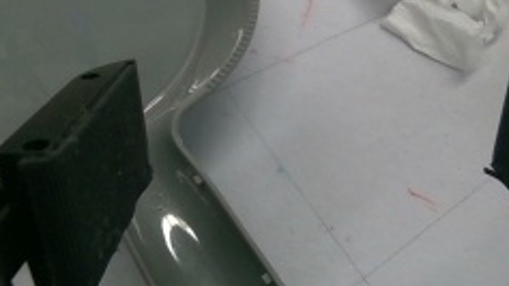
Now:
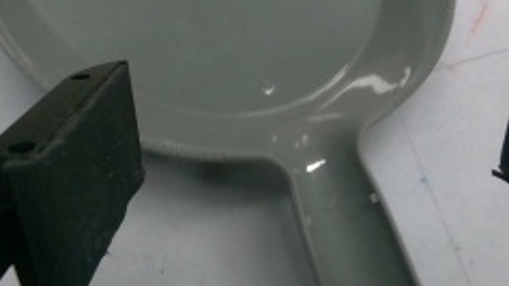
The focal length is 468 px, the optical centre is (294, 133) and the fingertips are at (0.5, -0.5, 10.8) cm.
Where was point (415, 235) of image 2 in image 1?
[282, 225]
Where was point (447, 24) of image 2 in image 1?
[252, 20]
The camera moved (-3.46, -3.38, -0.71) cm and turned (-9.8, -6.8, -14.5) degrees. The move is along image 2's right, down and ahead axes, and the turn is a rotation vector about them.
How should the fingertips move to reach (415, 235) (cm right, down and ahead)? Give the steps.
Same point in image 1: (282, 225)
Lens distortion: small
With the camera's turn undone = (282, 225) rotated by (9.8, 6.8, 14.5) degrees = (325, 146)
Shift in x = 325 - 415 = -90 px
Pixels from centre = 325 - 294 = 31 px
Depth = (focal length × move right - pixels from centre × move ahead) / shift = (468 × (-3.46) - 31 × (-0.71)) / (-90) = (-1619.28 - (-22.01)) / (-90) = -1597.27 / (-90) = 17.7 cm
Right of the camera = (x - centre x) × depth / focal length = (415 - 294) × 17.7 / 468 = 4.6 cm
Down from the camera = (y - centre y) × depth / focal length = (235 - 133) × 17.7 / 468 = 3.9 cm
From the fingertips = (right, down, depth) - fingertips = (4.6, 3.9, 17.7) - (0.5, -0.5, 10.8) = (4.1, 4.4, 6.9) cm
If I closed now, would that point be between the fingertips? no
